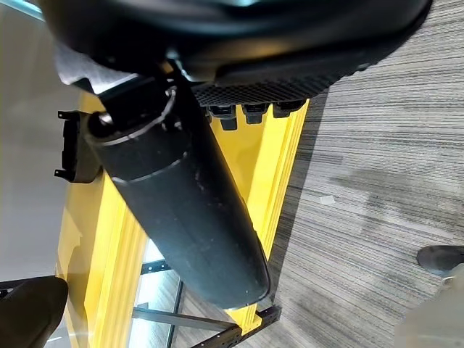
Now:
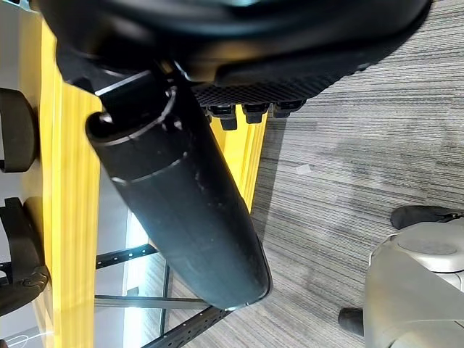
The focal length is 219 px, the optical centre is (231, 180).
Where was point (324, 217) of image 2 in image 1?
[347, 250]
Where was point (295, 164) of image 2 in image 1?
[319, 194]
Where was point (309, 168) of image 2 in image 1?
[334, 199]
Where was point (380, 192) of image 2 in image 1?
[406, 229]
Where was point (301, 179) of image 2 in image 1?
[325, 209]
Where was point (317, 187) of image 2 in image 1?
[341, 218]
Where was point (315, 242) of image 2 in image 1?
[336, 274]
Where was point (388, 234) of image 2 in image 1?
[414, 272]
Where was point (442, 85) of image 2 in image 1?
out of view
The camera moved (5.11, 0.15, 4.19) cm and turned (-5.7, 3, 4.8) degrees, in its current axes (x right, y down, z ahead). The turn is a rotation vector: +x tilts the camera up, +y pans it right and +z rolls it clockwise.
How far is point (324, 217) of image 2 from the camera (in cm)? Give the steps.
In image 1: (347, 250)
Lens distortion: small
With the camera's turn undone = (347, 250) rotated by (5.7, -3, -4.8) degrees = (334, 216)
Disparity in x = 334 - 324 = 10 px
Pixels from centre = 334 - 231 = 103 px
Depth = (focal length * move right - pixels from centre * move ahead) / disparity = (219 * 5.11 - 103 * 4.19) / 10 = (1119.09 - 431.57) / 10 = 687.52 / 10 = 68.8 cm
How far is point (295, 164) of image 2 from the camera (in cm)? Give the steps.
In image 1: (319, 194)
Lens distortion: small
With the camera's turn undone = (319, 194) rotated by (5.7, -3, -4.8) degrees = (306, 165)
Disparity in x = 306 - 295 = 11 px
Pixels from centre = 306 - 231 = 75 px
Depth = (focal length * move right - pixels from centre * move ahead) / disparity = (219 * 5.11 - 75 * 4.19) / 11 = (1119.09 - 314.25) / 11 = 804.84 / 11 = 73.2 cm
